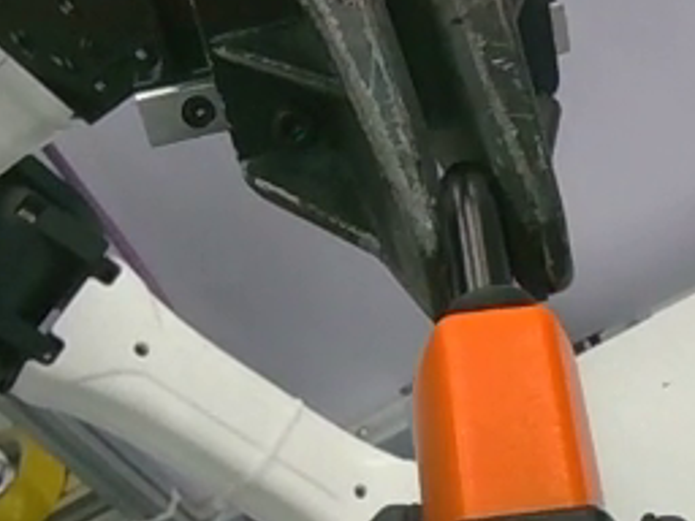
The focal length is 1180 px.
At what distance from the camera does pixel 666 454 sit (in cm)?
72.1

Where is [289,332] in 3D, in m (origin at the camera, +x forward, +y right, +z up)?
(0.874, -0.039, -0.053)

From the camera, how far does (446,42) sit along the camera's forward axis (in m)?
0.159

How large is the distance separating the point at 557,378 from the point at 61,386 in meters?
0.446

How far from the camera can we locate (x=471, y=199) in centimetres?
15.0

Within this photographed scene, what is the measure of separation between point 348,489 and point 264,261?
0.988 ft

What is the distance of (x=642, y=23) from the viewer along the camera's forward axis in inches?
29.68

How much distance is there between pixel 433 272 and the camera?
0.483 feet

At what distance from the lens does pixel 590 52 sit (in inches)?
30.04

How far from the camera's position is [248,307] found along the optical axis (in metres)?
0.860

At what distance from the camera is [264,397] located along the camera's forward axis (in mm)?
568

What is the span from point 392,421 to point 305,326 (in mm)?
100

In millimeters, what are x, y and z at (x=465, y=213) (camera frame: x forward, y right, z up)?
(149, 15, 6)

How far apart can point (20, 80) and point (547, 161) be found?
0.265 meters

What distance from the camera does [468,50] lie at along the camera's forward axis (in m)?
0.155

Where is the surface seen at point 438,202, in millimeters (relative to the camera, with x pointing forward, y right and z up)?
(150, 12, 7)

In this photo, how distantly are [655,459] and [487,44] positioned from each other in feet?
2.021
